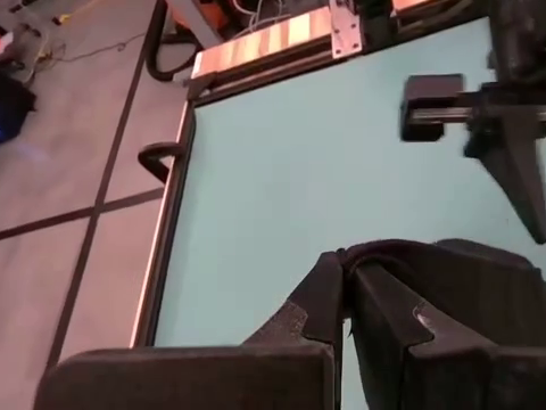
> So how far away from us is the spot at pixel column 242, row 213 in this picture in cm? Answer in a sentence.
From the look of it, the spot at pixel column 242, row 213 is 57.1 centimeters from the camera.
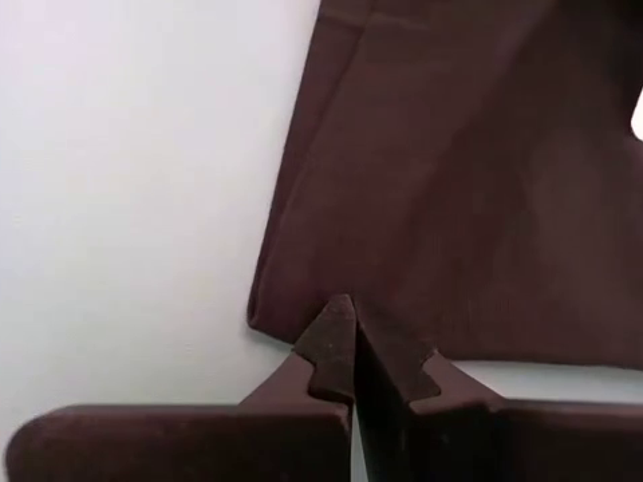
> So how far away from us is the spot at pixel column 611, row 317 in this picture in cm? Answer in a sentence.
From the look of it, the spot at pixel column 611, row 317 is 13.4 centimeters from the camera.
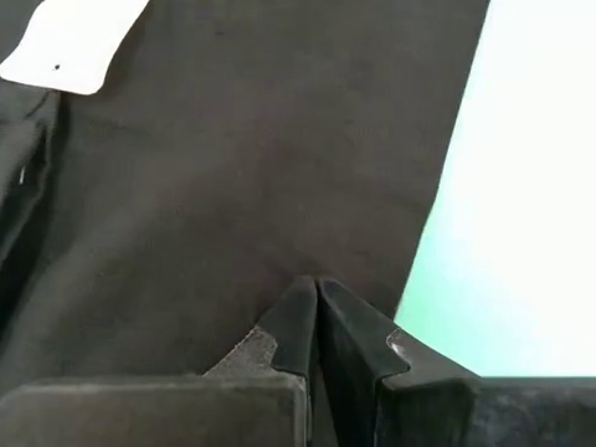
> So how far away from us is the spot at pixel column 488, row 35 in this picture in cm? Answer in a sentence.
From the look of it, the spot at pixel column 488, row 35 is 14.2 centimeters from the camera.
